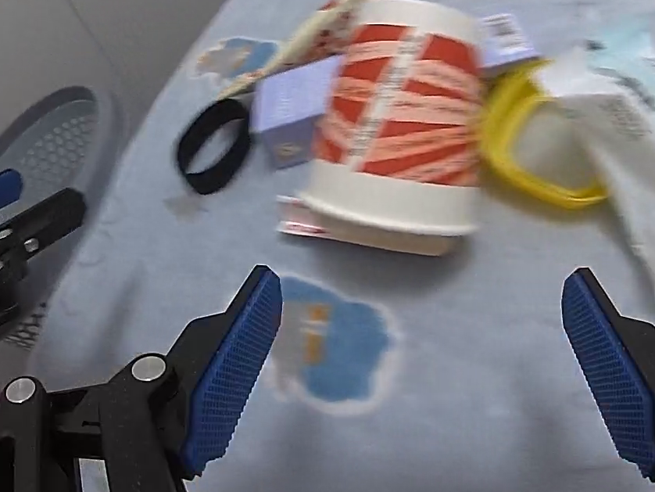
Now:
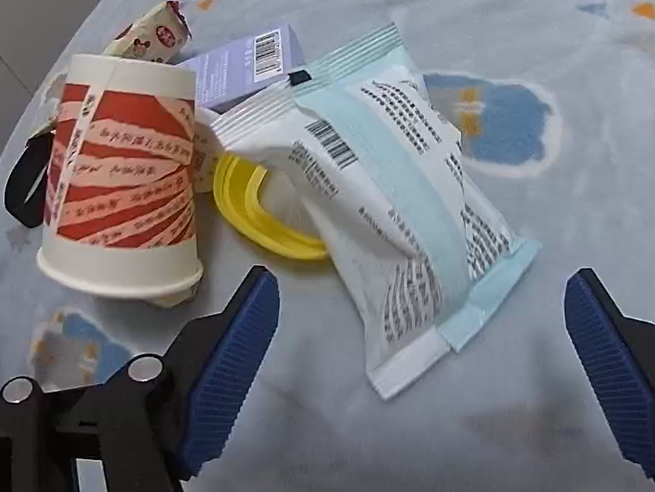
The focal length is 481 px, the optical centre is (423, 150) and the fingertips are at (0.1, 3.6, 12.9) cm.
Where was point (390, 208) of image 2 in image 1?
out of view
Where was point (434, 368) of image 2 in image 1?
out of view
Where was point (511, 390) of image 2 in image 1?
out of view
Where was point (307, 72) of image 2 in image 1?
[595, 42]
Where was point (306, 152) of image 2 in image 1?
[624, 100]
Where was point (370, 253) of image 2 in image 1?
[650, 190]
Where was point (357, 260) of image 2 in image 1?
[638, 197]
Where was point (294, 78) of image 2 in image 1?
[587, 45]
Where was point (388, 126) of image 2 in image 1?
out of view
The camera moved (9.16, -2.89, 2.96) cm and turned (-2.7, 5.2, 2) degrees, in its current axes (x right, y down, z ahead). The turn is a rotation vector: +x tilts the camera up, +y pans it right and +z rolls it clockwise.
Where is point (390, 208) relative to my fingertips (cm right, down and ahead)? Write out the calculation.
Match in image 1: out of view, so can't triangulate
Depth by eye ≈ 13.8 cm
Right of the camera = (x - centre x) × depth / focal length = (390 - 423) × 13.8 / 481 = -0.9 cm
Down from the camera = (y - centre y) × depth / focal length = (208 - 150) × 13.8 / 481 = 1.7 cm
Offset = (right, down, depth) - fingertips = (-0.9, 1.7, 13.8) - (0.1, 3.6, 12.9) = (-1.0, -1.9, 0.9) cm
If I closed now, would that point be between the fingertips? maybe
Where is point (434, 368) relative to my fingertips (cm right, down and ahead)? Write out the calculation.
Match in image 1: out of view, so can't triangulate
Depth by eye ≈ 15.1 cm
Right of the camera ≈ 0.4 cm
Down from the camera ≈ 7.4 cm
Offset = (right, down, depth) - fingertips = (0.4, 7.4, 15.1) - (0.1, 3.6, 12.9) = (0.3, 3.8, 2.2) cm
If I closed now, would that point be between the fingertips? no
